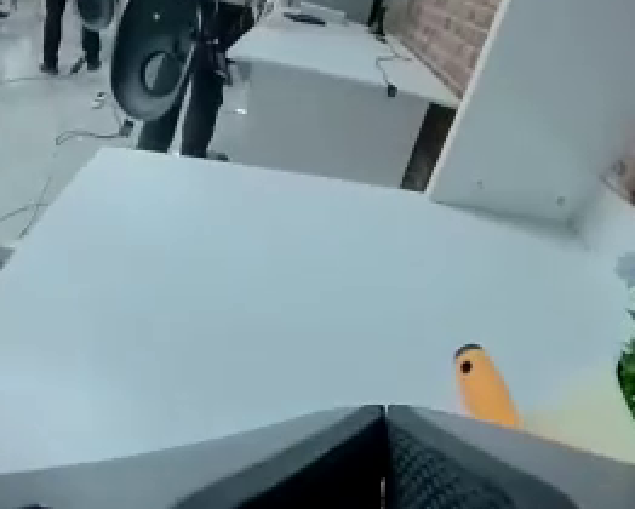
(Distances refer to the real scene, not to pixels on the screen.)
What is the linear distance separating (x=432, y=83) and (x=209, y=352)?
1.02 m

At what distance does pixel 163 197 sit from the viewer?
1.057 ft

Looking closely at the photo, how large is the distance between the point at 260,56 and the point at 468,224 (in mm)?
684

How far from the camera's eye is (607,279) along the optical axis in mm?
343

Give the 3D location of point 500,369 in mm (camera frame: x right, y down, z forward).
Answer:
(129, 86, 238)

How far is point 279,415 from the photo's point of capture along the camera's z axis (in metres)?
0.20

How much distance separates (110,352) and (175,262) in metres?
0.08

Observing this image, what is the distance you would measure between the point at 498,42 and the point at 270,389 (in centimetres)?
34.4

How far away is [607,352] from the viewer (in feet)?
0.85

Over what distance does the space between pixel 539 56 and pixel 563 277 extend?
0.23 metres

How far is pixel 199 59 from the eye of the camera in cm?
122.4

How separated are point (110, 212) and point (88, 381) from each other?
155 millimetres

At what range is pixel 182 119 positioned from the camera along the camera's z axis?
151.6 cm

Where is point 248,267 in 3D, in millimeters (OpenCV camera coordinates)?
(-52, 10, 279)

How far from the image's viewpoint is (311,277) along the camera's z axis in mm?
282

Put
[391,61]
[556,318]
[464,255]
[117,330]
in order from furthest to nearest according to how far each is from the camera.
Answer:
[391,61] > [464,255] > [556,318] > [117,330]

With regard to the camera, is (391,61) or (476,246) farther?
(391,61)

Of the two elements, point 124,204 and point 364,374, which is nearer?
point 364,374

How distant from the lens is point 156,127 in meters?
1.45

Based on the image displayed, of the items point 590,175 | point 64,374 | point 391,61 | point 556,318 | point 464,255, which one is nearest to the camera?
point 64,374

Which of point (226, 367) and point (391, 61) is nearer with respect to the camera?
point (226, 367)

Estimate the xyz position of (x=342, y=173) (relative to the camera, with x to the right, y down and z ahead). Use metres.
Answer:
(0.067, -0.227, 1.006)

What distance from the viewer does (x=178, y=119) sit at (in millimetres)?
1443
